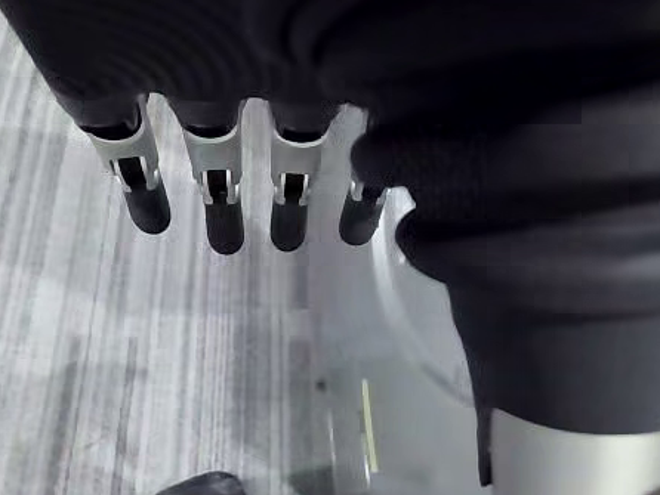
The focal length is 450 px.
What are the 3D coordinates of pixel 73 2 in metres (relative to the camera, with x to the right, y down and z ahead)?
(-0.036, -0.034, 0.066)

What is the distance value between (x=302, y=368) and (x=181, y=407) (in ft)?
0.508

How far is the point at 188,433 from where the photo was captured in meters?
0.494

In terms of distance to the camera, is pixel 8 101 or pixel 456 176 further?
pixel 8 101

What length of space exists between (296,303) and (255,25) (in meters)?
0.538

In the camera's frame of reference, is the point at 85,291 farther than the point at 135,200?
Yes

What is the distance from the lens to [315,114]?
4.03 inches

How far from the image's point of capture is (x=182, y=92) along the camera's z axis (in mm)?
86

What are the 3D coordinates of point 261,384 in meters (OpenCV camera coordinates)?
(-0.086, 0.172, 0.536)

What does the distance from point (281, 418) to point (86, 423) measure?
8.81 inches

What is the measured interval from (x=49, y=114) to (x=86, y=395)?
399mm

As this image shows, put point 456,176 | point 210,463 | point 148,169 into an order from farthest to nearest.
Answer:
1. point 210,463
2. point 148,169
3. point 456,176

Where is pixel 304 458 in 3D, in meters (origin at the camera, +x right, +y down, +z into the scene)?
(-0.031, 0.254, 0.509)

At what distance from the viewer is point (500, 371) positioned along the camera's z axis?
64mm

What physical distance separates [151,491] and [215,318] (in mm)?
212

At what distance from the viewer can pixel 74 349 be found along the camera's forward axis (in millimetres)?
509

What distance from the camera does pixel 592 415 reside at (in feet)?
0.213

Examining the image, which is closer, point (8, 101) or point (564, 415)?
point (564, 415)

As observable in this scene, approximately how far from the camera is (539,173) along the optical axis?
4.9cm

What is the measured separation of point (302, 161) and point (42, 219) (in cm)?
56.1

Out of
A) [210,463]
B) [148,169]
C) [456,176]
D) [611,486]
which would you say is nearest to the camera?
[456,176]

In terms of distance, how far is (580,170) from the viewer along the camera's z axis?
0.048 metres

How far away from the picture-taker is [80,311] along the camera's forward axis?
1.735ft
